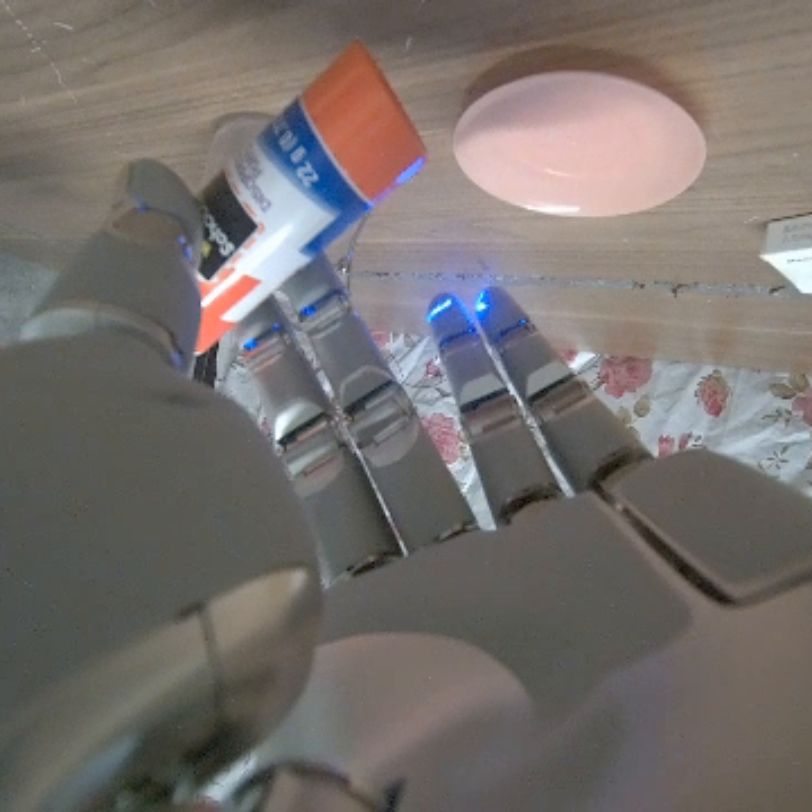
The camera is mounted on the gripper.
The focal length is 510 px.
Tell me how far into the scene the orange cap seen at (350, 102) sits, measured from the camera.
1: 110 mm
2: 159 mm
1
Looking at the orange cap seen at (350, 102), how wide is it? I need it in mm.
18 mm
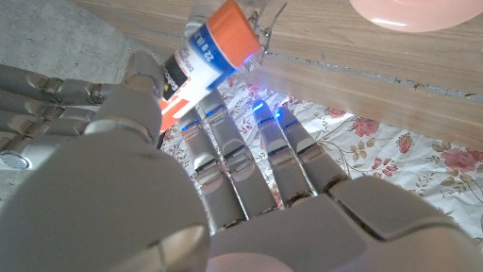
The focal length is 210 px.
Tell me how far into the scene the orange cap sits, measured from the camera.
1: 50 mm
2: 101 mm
2
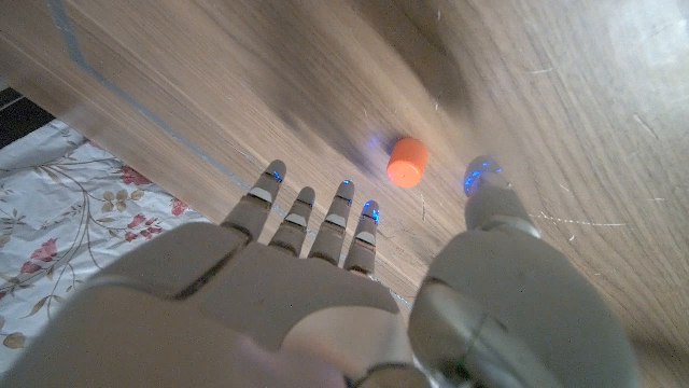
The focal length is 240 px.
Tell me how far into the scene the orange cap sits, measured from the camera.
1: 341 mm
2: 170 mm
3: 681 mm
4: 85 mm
2
